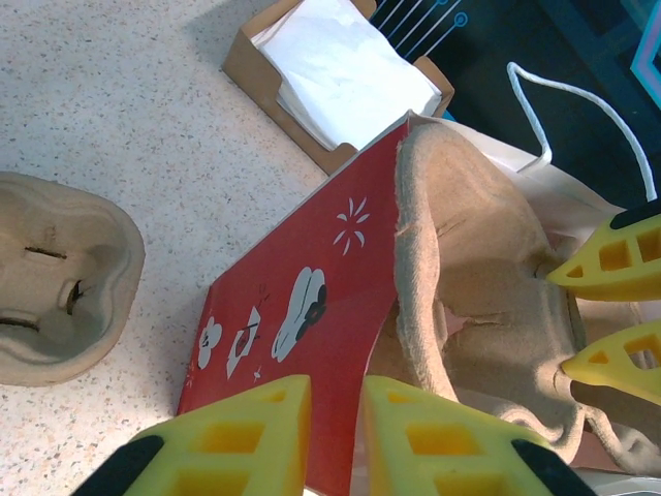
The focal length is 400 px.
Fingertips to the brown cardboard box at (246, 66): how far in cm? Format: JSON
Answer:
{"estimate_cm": 38}
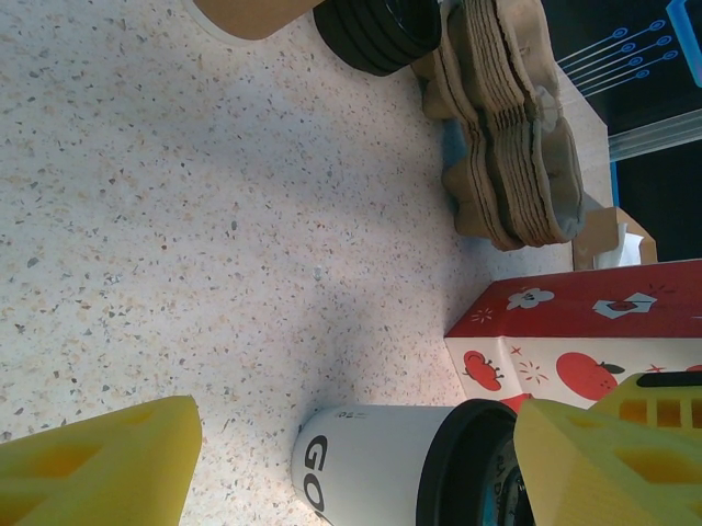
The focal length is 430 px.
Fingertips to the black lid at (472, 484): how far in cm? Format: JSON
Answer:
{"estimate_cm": 10}
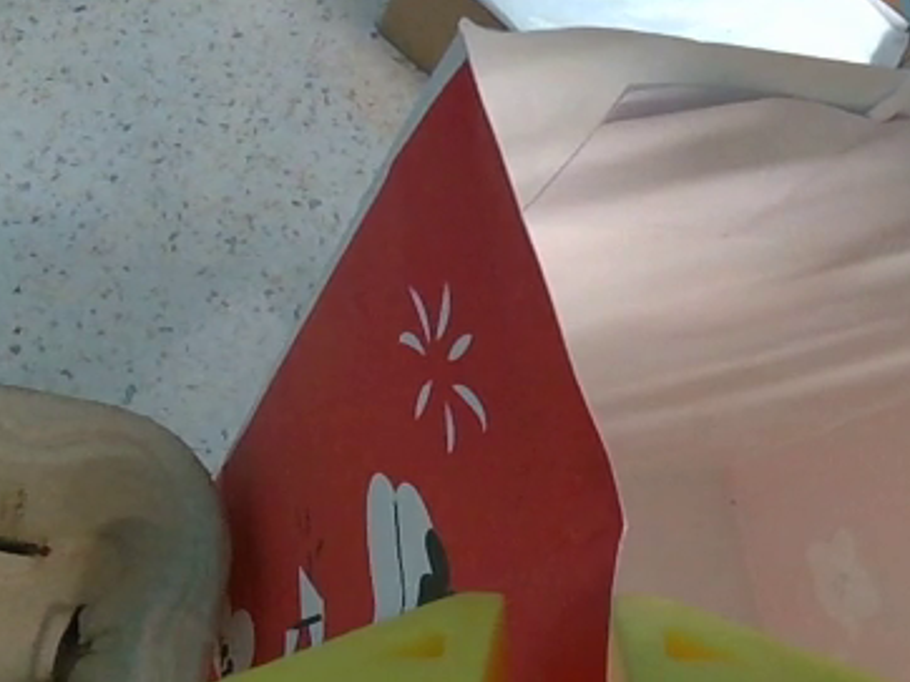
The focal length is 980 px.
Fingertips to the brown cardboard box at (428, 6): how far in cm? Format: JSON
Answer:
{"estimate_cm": 34}
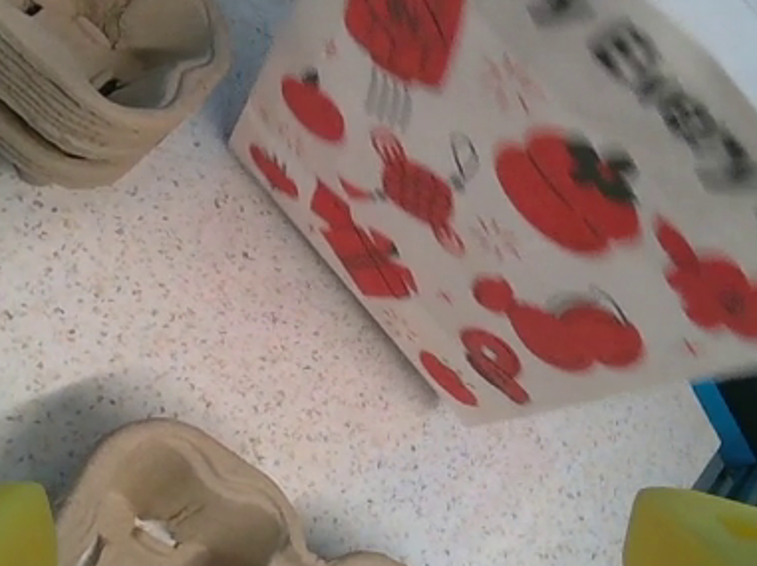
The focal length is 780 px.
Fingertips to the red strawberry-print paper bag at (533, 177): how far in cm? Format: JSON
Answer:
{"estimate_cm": 20}
